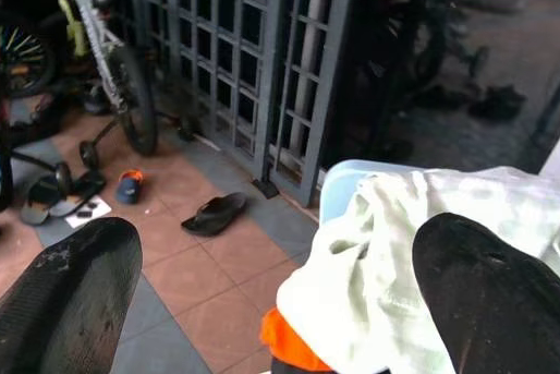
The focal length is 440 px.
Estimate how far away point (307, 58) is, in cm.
117.0
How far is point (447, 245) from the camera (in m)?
0.092
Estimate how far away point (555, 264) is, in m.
0.266
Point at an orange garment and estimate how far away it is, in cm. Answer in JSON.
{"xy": [289, 348], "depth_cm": 33.6}
